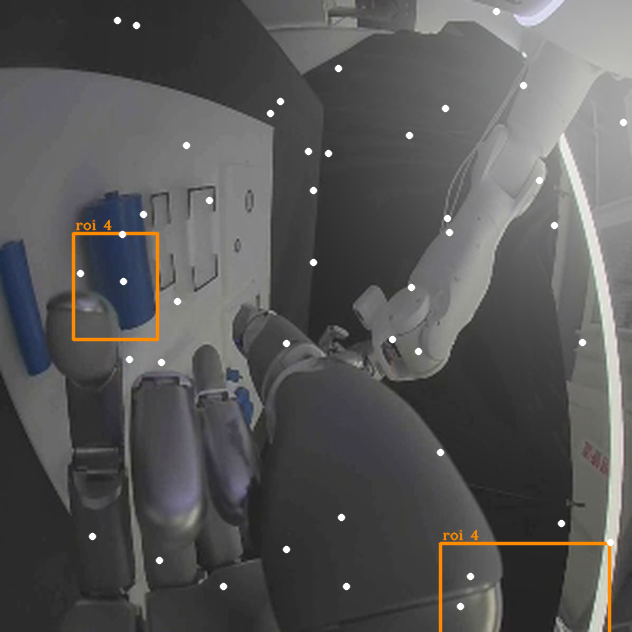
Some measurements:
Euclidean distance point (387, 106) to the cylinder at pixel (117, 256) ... 1.219m
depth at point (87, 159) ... 0.130m
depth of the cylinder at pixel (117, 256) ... 0.138m
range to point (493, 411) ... 0.953m
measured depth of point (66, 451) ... 0.127m
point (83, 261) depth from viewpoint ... 0.138m
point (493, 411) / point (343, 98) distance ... 1.151m
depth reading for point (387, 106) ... 1.074m
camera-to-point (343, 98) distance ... 1.100m
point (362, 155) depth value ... 1.072m
